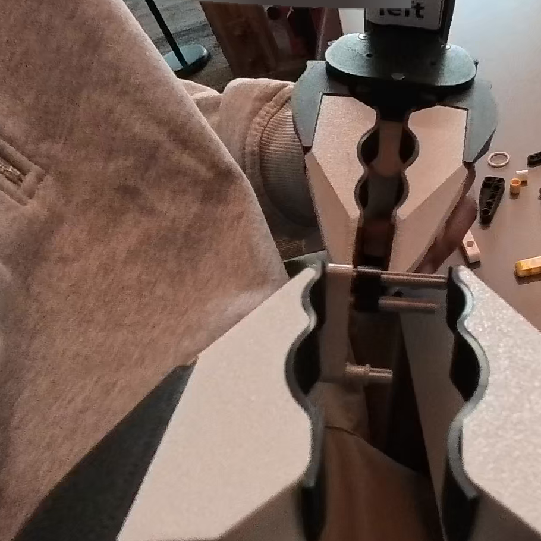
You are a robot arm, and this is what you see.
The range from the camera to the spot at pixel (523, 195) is 318 mm.
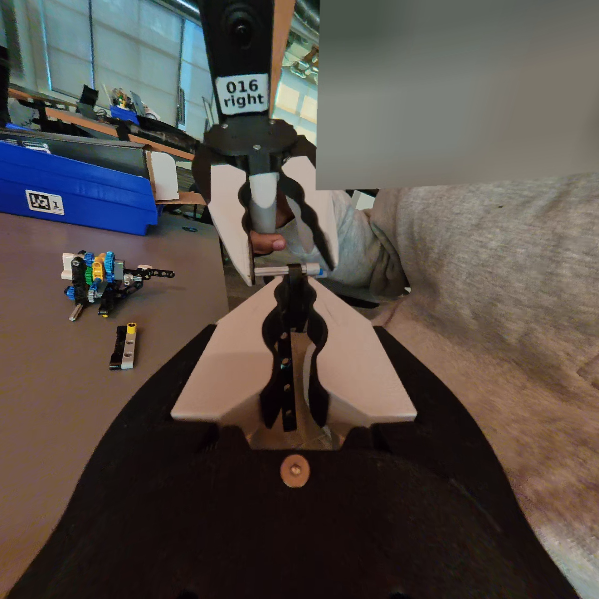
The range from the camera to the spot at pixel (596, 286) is 137 mm.
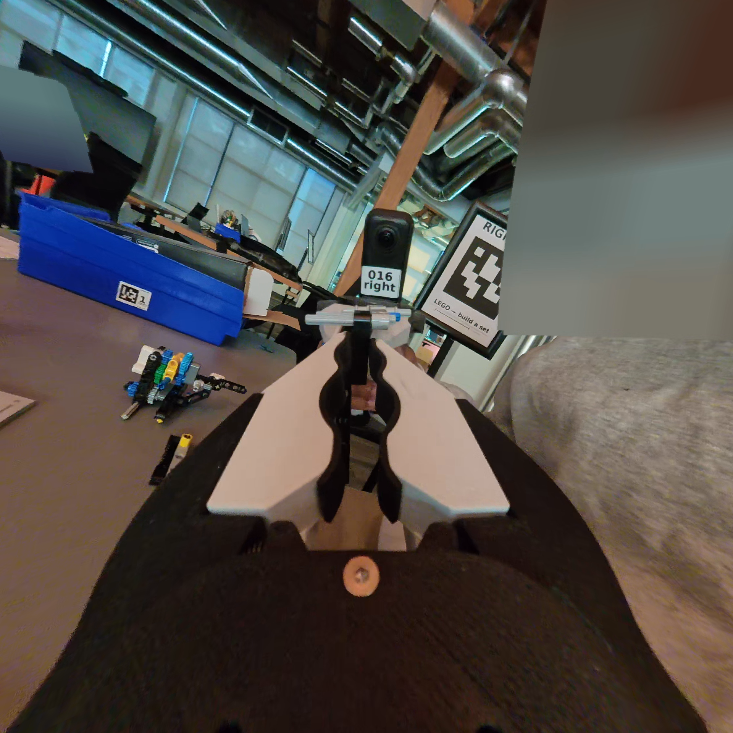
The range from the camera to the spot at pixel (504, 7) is 2106 mm.
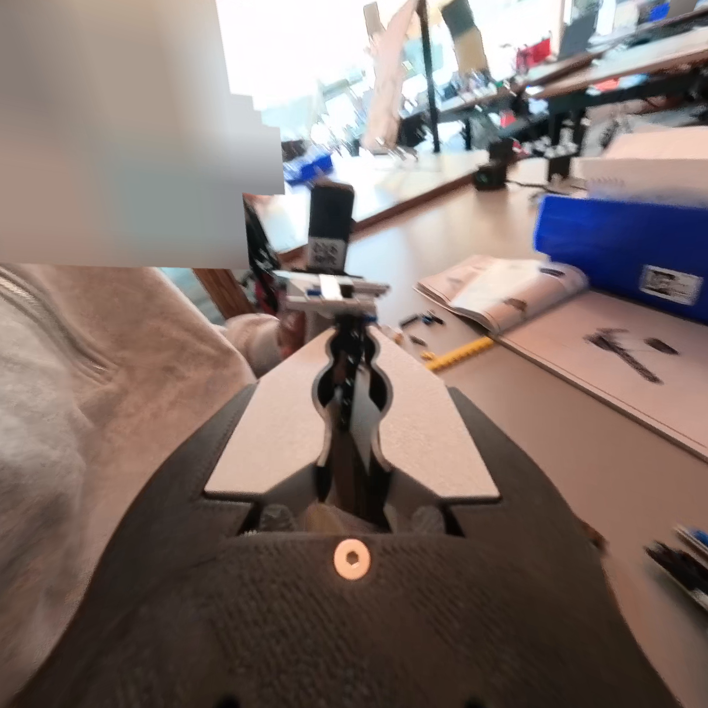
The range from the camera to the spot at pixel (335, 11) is 3948 mm.
